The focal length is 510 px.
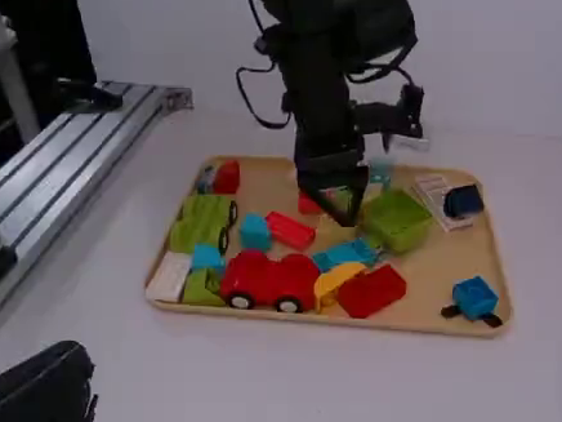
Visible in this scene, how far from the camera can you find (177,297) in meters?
0.52

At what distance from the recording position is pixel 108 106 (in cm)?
78.7

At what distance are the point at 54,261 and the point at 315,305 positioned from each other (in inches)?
11.78

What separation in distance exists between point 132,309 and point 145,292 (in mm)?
20

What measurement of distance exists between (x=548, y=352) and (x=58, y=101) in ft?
2.47

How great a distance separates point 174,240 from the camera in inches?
22.72

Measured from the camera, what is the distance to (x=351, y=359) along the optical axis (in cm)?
47.4

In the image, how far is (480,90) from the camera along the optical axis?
0.73 m

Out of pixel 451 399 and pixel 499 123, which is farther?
pixel 499 123

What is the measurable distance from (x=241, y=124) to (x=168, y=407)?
18.45 inches

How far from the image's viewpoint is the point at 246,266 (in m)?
0.53

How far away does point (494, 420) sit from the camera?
42.2 cm

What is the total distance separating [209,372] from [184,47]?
50.6 cm

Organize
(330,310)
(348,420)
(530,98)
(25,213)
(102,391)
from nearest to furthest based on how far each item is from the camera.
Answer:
(348,420) < (102,391) < (330,310) < (25,213) < (530,98)

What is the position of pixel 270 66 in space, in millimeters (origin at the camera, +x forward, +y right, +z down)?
(773, -16, -222)

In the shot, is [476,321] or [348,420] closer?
[348,420]

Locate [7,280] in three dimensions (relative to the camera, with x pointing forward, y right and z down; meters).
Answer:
(0.528, -0.268, 0.068)

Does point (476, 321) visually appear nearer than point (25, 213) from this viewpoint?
Yes

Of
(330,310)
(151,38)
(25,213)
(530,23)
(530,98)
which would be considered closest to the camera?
(330,310)

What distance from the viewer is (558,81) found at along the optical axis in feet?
2.28

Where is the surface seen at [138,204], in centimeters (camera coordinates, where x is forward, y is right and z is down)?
(66.1, -17.8, -0.9)

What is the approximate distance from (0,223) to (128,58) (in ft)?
1.14

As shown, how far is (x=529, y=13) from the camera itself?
25.31 inches
